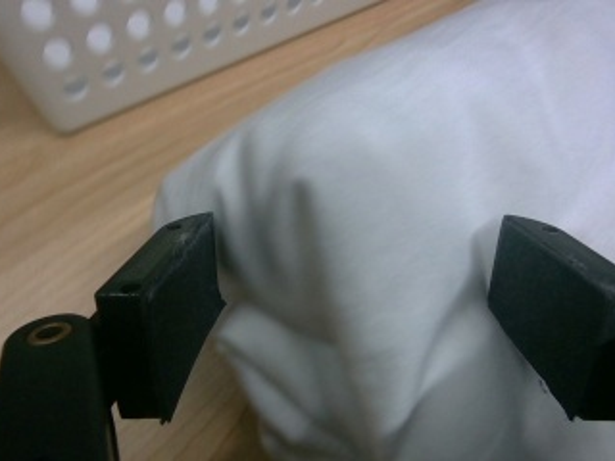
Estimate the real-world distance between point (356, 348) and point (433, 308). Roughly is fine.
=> That's roughly 0.02 m.
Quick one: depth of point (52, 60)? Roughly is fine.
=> The camera is 0.14 m from point (52, 60).
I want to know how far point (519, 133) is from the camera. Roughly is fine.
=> I'd estimate 0.13 m.
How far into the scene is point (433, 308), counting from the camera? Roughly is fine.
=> Approximately 0.09 m.
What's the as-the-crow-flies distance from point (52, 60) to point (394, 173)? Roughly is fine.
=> approx 0.13 m
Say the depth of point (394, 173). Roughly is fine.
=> That's 0.10 m.
